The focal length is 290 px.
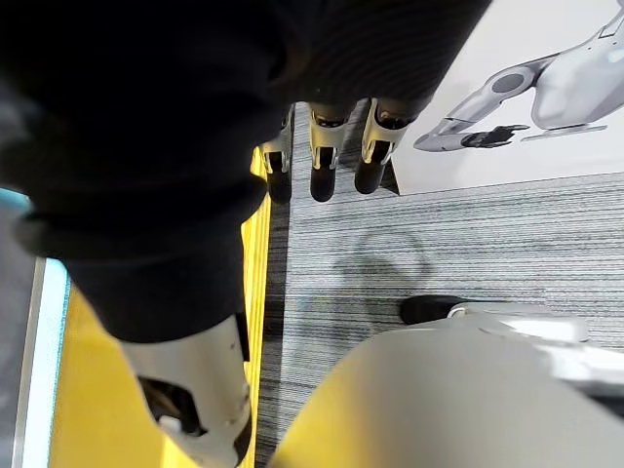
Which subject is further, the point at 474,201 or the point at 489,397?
the point at 474,201

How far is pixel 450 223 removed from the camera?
1.700ft

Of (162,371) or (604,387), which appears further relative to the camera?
(604,387)

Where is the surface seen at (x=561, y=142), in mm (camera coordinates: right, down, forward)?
(343, -138, 380)

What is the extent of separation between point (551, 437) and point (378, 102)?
0.395ft

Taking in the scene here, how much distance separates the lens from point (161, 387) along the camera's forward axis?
6.6 centimetres

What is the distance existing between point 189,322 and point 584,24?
36.5 centimetres

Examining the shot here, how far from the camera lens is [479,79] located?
29.4 cm

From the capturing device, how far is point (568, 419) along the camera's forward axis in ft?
0.283

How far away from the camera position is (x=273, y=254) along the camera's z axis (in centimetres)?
66.6

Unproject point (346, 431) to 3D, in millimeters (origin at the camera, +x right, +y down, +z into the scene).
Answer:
(12, 51, 81)

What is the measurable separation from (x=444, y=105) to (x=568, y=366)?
0.999 ft

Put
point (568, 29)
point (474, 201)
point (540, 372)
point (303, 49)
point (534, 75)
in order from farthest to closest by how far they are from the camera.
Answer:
point (474, 201) → point (534, 75) → point (568, 29) → point (540, 372) → point (303, 49)

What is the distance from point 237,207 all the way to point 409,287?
527 millimetres

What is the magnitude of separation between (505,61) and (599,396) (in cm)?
29.3

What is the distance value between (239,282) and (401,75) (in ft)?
0.192

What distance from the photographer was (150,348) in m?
0.061

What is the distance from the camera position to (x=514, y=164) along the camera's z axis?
43.9cm

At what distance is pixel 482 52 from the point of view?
0.263 metres

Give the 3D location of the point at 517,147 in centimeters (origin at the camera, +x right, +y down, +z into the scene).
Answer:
(29.8, -13.8, 40.0)

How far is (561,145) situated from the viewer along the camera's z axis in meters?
0.387

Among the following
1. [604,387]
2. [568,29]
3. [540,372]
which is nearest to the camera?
[540,372]

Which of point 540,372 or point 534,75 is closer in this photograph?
point 540,372
